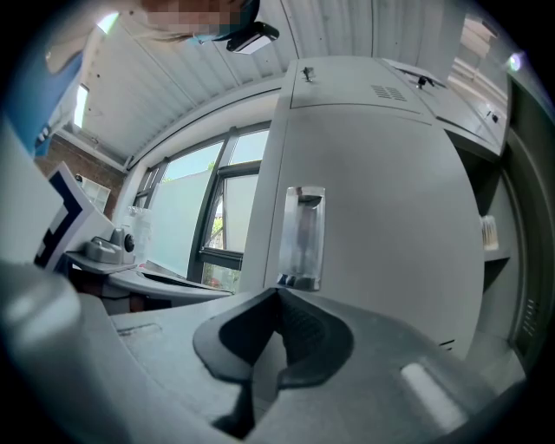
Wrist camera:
Prompt: If I'm looking through this camera, how far away is the spot at pixel (218,192), in metres? No need to be exact. Tell me briefly.
Response: 1.3 m from the camera.

Prompt: If I'm looking through this camera, how far away is the spot at pixel (242,180), in metres? No need to be exact. Tell me briefly.
Response: 1.3 m from the camera.

Prompt: If I'm looking through this camera, how far away is the spot at pixel (203,187), in metres? No need to be exact. Tell me briefly.
Response: 1.4 m from the camera.

Prompt: If I'm looking through this camera, how far away is the spot at pixel (310,113), in metres? No need to be exact. Tell me briefly.
Response: 0.2 m from the camera.

Prompt: If I'm looking through this camera, how far away is the spot at pixel (175,133), in metres? No need to be exact. Tell me briefly.
Response: 1.5 m from the camera.

Prompt: If I'm looking through this camera, how far away is the spot at pixel (256,166), in metres? No need to be exact. Tell me briefly.
Response: 1.1 m from the camera.

